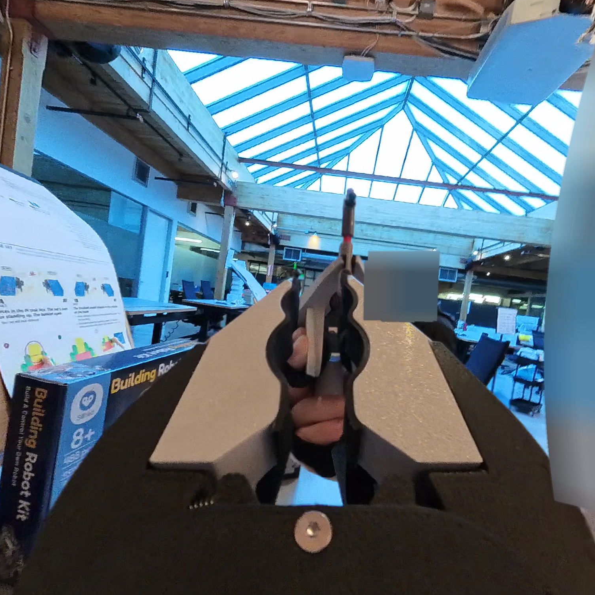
> I want to know how far the printed sheet at (45,258) is from the camera. (Unit: cm)
50.8 cm.
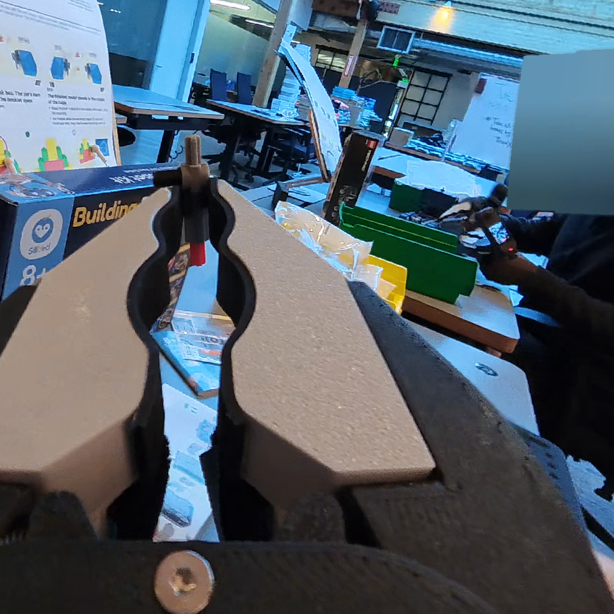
> I want to know how far the dark blue kit box at (15,243) is from the camera. (Unit: cm)
34.2 cm.
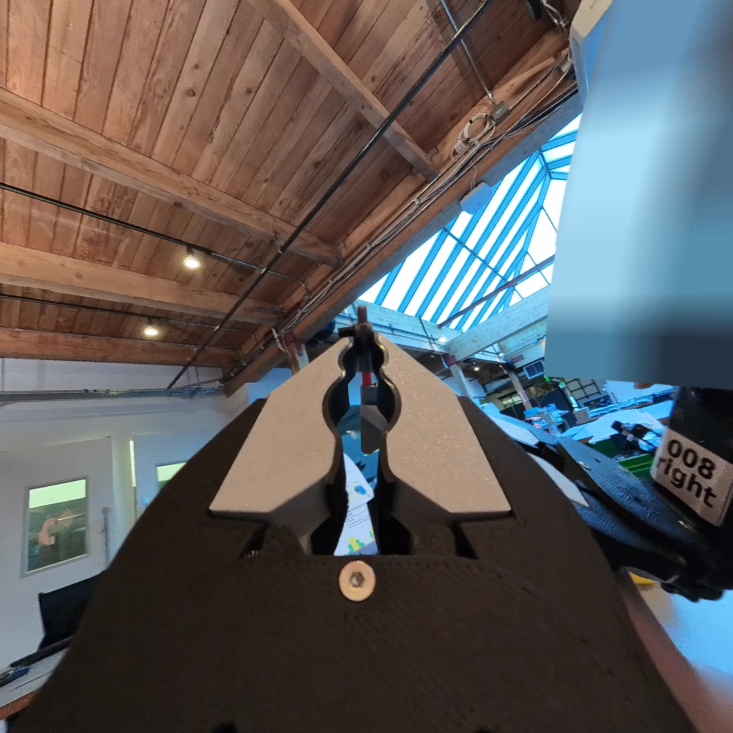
> I want to know how far the black track rail at (357,159) is from the camera. (Unit: cm)
211.0 cm.
